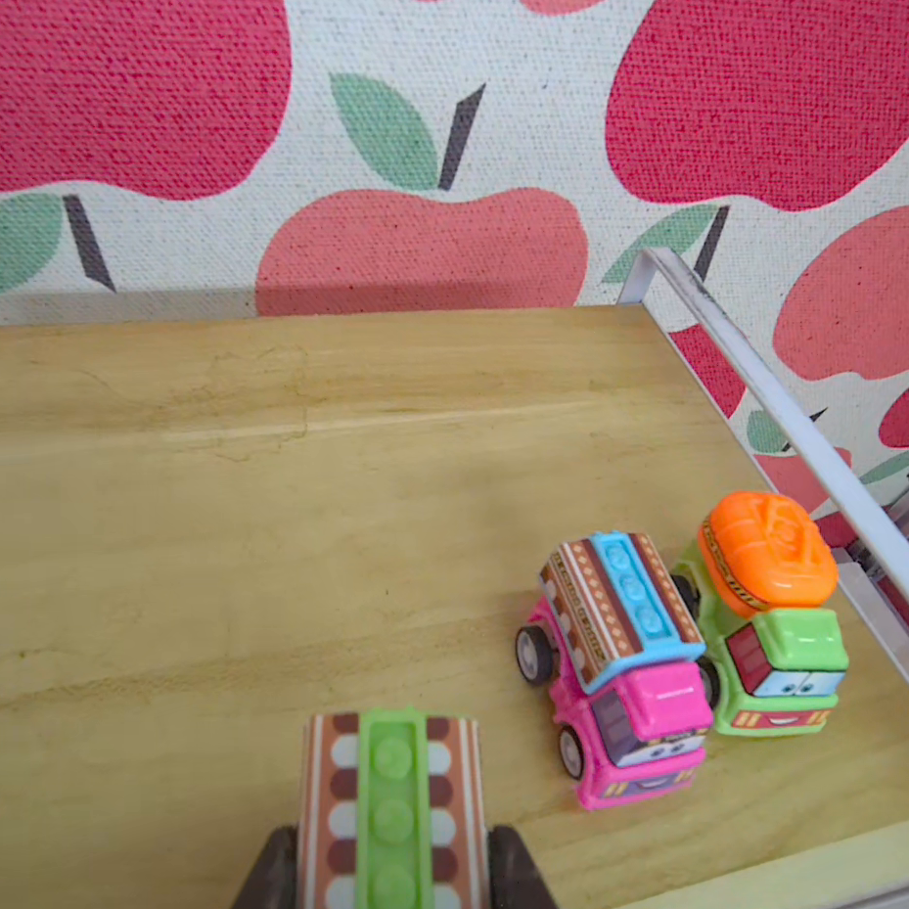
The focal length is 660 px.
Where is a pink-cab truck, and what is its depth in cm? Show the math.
Location: (612, 644)
Edges: (550, 698), (698, 630)
Span in pixels = √((698 - 550)² + (698 - 630)²) = 163 px
Real span ≈ 3.5 cm
Depth = focal length · real span / span in pixels = 660 · 3.5 / 163 = 14.2 cm
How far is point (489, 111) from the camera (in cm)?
30.4
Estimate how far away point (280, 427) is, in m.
0.21
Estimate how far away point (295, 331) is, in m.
0.24
